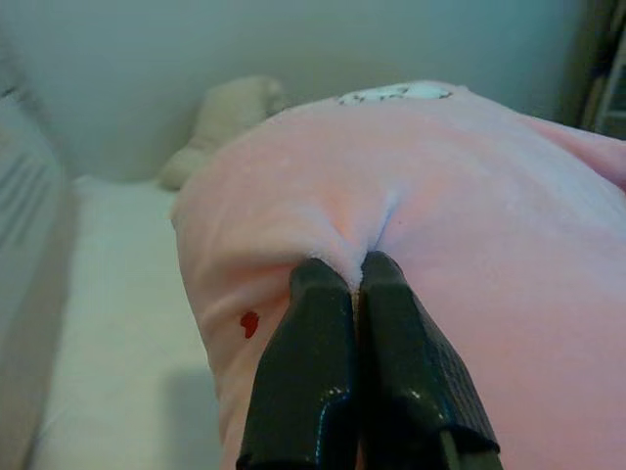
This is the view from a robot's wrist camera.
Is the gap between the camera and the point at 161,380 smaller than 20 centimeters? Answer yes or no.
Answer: No
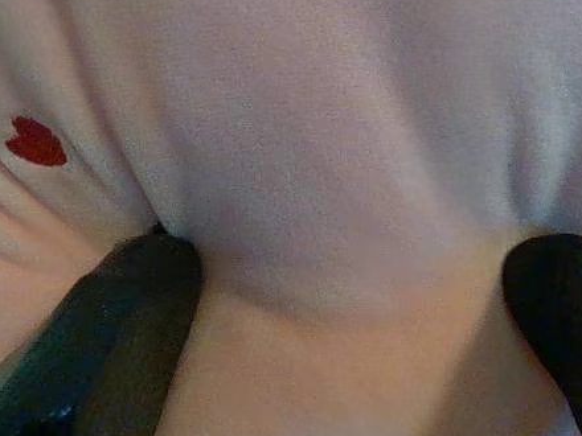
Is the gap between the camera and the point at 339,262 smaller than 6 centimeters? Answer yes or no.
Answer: No
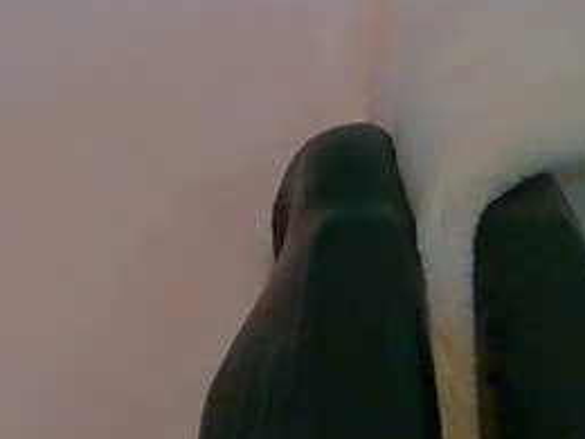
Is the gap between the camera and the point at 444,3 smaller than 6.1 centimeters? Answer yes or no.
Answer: No
